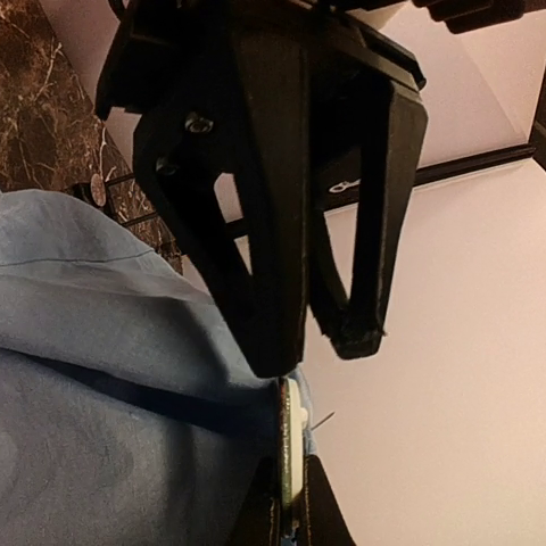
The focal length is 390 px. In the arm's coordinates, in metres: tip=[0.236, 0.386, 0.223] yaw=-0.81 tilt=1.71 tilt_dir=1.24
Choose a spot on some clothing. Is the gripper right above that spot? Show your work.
Clothing: pixel (80, 471)
Where the gripper would land: (7, 509)
Error right in the picture: about -0.007 m, ignoring height (the point only appears right of the landing spot because of the viewpoint)
Error up in the picture: about 0.012 m
Picture right, in the arm's axes = (cos(yaw), sin(yaw)) = (cos(-0.81), sin(-0.81)) = (0.689, -0.724)
Picture up, in the arm's axes = (-sin(yaw), cos(yaw)) = (0.724, 0.689)
Move = error right * picture right + error up * picture up = -0.007 * (0.689, -0.724) + 0.012 * (0.724, 0.689) = (0.004, 0.013) m
Goal = tip + move = (0.236, 0.386) + (0.004, 0.013) = (0.240, 0.399) m
Length of the move = sqrt(0.004^2 + 0.013^2) = 0.014 m
Lined up (within 0.02 m)? 0.014 < 0.02, so yes
